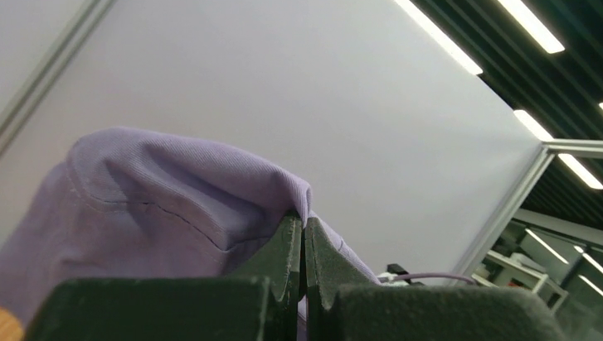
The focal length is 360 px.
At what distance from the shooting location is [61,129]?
2.295ft

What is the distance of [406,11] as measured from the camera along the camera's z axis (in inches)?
31.91

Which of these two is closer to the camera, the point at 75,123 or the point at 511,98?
the point at 75,123

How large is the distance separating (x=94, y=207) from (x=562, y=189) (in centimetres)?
455.2

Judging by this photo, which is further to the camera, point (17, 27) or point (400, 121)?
point (400, 121)

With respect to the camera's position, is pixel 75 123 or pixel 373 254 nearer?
pixel 75 123

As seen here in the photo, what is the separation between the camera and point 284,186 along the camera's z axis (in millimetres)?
138

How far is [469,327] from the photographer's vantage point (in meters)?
0.03

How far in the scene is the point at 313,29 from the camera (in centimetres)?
77.3

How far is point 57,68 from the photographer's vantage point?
673 mm

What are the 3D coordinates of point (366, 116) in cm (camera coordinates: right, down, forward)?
(14.9, -12.4, 82.3)

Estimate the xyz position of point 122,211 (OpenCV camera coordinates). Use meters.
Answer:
(-0.070, 0.016, 0.139)

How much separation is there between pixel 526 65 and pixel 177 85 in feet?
8.89

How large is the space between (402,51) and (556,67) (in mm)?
2164

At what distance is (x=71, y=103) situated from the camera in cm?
69.7

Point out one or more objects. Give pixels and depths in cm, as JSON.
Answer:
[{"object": "hat", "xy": [162, 206], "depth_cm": 14.0}]

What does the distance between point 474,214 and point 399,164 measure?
261mm

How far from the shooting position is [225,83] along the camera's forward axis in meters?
0.75
